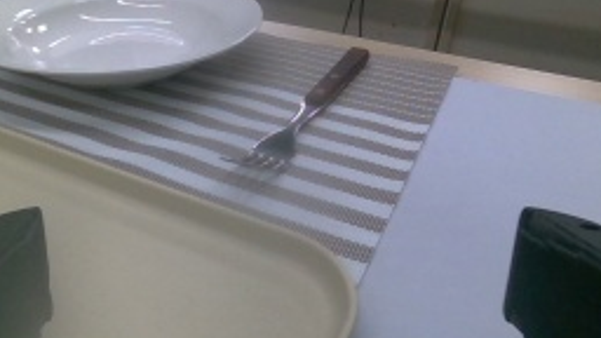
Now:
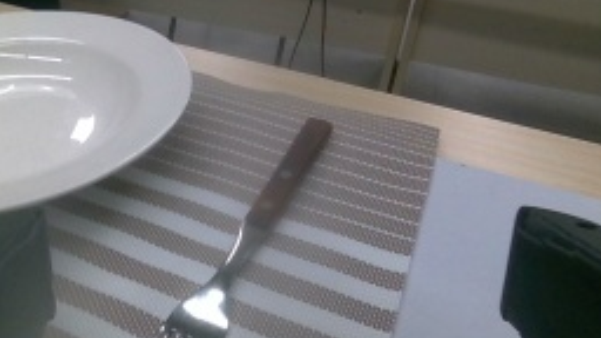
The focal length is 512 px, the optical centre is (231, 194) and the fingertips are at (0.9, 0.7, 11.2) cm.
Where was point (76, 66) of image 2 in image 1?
[173, 13]
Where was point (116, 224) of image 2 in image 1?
[206, 104]
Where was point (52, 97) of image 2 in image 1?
[155, 32]
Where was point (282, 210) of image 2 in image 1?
[331, 99]
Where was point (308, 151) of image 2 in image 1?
[352, 64]
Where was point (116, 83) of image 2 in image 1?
[202, 24]
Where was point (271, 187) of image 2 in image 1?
[322, 82]
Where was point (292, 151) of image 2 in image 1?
[338, 65]
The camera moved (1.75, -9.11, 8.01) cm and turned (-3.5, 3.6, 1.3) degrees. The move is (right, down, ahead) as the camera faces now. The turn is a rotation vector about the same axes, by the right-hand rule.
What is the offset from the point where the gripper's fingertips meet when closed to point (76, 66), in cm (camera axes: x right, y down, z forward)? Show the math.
In image 1: (173, 13)
Lens distortion: small
With the camera's turn undone = (173, 13) rotated by (3.5, -3.6, -1.3) degrees = (134, -23)
Parallax in y = -23 - 66 = -89 px
Pixels from centre = -23 - 194 = -217 px
Depth = (focal length * move down - pixels from centre * move ahead) / parallax = (512 * (-9.11) - (-217) * 8.01) / (-89) = (-4664.32 - (-1738.17)) / (-89) = -2926.15 / (-89) = 32.9 cm
Right of the camera = (x - centre x) * depth / focal length = (76 - 231) * 32.9 / 512 = -10.0 cm
Down from the camera = (y - centre y) * depth / focal length = (66 - 194) * 32.9 / 512 = -8.2 cm
From the fingertips = (right, down, depth) - fingertips = (-10.0, -8.2, 32.9) - (0.9, 0.7, 11.2) = (-10.9, -8.9, 21.7) cm
Between the fingers? no
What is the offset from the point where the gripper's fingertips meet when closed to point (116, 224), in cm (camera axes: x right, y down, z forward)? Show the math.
In image 1: (206, 104)
Lens distortion: small
With the camera's turn undone = (206, 104) rotated by (3.5, -3.6, -1.3) degrees = (171, 72)
Parallax in y = 72 - 224 = -152 px
Pixels from centre = 72 - 194 = -122 px
Depth = (focal length * move down - pixels from centre * move ahead) / parallax = (512 * (-9.11) - (-122) * 8.01) / (-152) = (-4664.32 - (-977.22)) / (-152) = -3687.1 / (-152) = 24.3 cm
Right of the camera = (x - centre x) * depth / focal length = (116 - 231) * 24.3 / 512 = -5.5 cm
Down from the camera = (y - centre y) * depth / focal length = (224 - 194) * 24.3 / 512 = 1.4 cm
From the fingertips = (right, down, depth) - fingertips = (-5.5, 1.4, 24.3) - (0.9, 0.7, 11.2) = (-6.4, 0.7, 13.1) cm
Between the fingers? no
